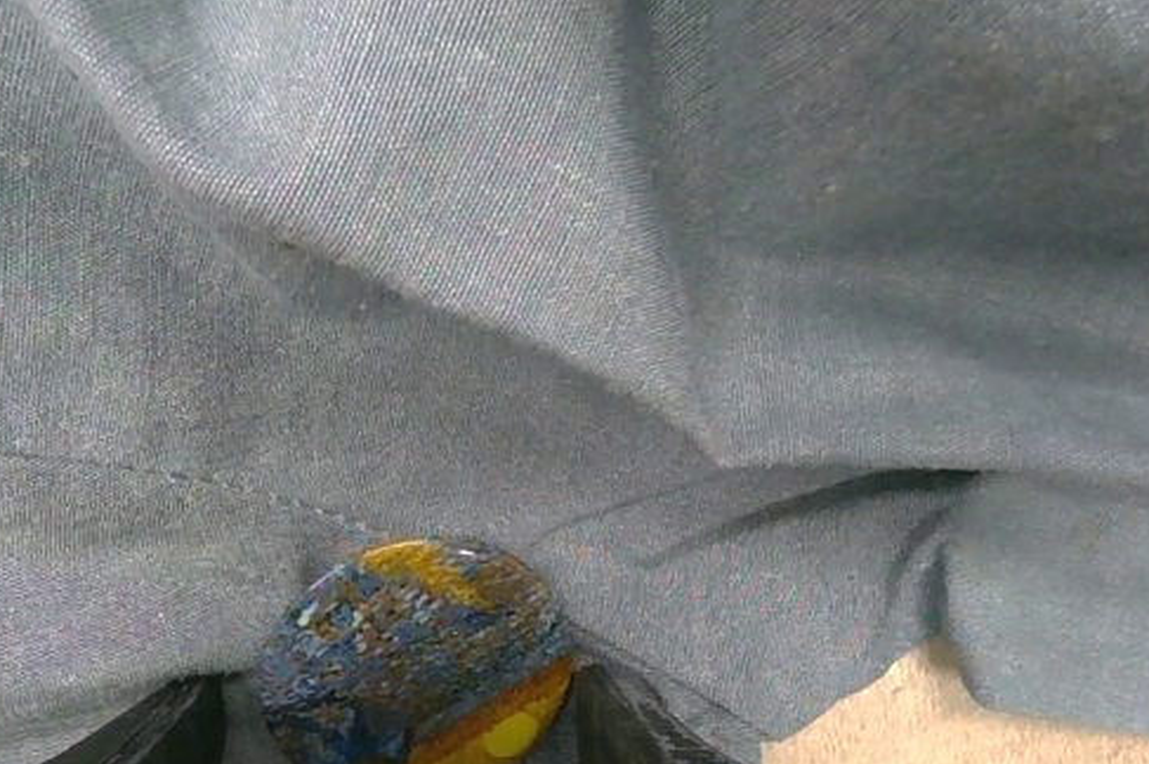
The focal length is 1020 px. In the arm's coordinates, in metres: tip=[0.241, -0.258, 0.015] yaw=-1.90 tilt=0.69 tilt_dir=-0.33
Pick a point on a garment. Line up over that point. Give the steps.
Garment: pixel (38, 281)
Where the gripper would land: (400, 688)
Gap right in the picture ≈ -0.036 m
Gap up in the picture ≈ 0.054 m
Picture right, in the arm's axes = (cos(yaw), sin(yaw)) = (cos(-1.90), sin(-1.90)) = (-0.323, -0.946)
Picture up, in the arm's axes = (-sin(yaw), cos(yaw)) = (0.946, -0.323)
Move = gap right × picture right + gap up × picture up = -0.036 × (-0.323, -0.946) + 0.054 × (0.946, -0.323) = (0.063, 0.017) m
New position = tip + move = (0.241, -0.258) + (0.063, 0.017) = (0.304, -0.241) m
Length of the move = √(0.063² + 0.017²) = 0.065 m
Lined up before moving (within 0.02 m)? 0.065 ≥ 0.02, so no
